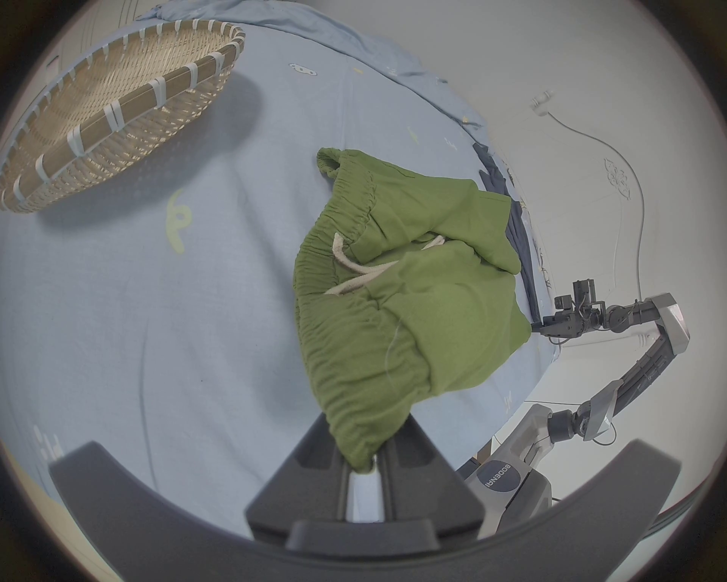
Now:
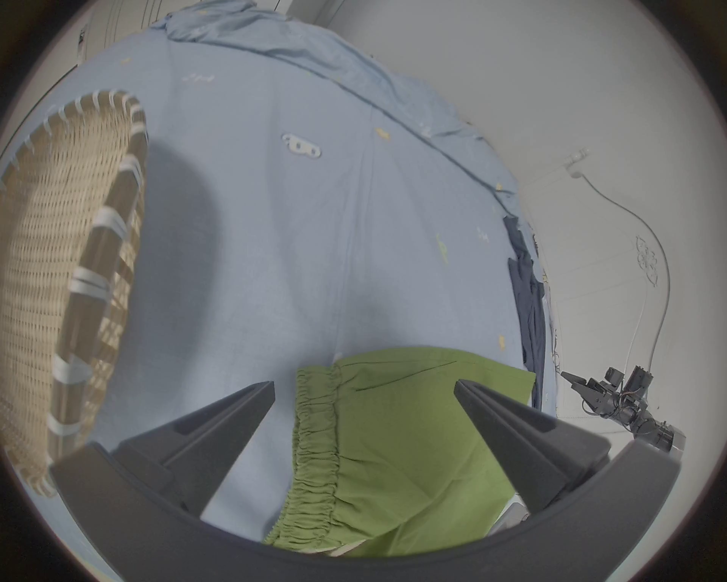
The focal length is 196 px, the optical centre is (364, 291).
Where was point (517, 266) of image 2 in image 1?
[489, 177]
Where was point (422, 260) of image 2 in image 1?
[397, 134]
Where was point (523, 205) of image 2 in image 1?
[496, 145]
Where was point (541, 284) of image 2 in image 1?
[518, 203]
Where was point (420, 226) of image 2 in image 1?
[393, 119]
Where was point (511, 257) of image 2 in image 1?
[482, 170]
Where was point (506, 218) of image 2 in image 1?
[475, 145]
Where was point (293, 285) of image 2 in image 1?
[311, 119]
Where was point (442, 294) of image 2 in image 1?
[417, 157]
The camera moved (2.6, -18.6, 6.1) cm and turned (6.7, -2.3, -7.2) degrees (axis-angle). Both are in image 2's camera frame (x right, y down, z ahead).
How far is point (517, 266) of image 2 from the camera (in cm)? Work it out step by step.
In image 1: (489, 177)
Lens distortion: too large to triangulate
Depth by eye ≈ 49.4 cm
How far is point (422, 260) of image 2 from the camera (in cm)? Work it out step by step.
In image 1: (397, 134)
Lens distortion: too large to triangulate
Depth by eye ≈ 24.7 cm
